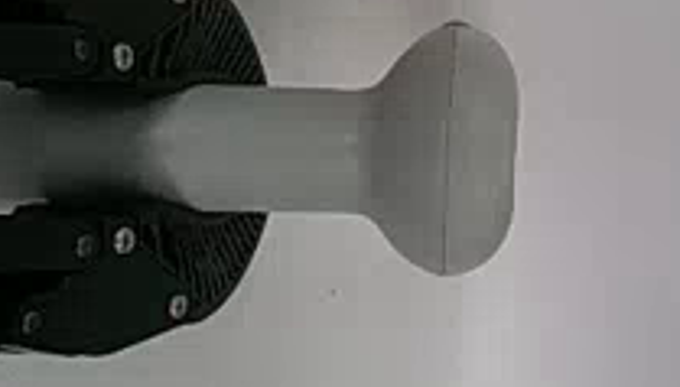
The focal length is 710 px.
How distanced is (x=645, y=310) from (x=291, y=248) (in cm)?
21.8

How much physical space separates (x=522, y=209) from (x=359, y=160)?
181 millimetres

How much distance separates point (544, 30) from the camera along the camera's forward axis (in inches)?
12.97

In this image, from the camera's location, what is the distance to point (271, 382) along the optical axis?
0.998 feet

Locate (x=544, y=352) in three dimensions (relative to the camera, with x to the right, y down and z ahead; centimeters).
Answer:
(10.7, 8.3, 36.1)

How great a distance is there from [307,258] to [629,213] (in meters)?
0.184

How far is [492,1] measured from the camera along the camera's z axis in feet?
1.035

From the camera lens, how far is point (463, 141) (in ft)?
0.537

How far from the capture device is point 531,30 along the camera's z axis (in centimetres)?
32.7

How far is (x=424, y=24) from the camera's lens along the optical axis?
0.304 m

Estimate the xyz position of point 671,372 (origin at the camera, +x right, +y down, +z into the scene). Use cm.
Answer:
(19.9, 10.9, 40.4)

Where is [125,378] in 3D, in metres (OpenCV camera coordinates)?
(-0.075, 0.066, 0.282)

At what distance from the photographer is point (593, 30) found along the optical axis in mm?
341

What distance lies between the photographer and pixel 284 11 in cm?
28.0

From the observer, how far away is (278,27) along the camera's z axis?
0.281 m
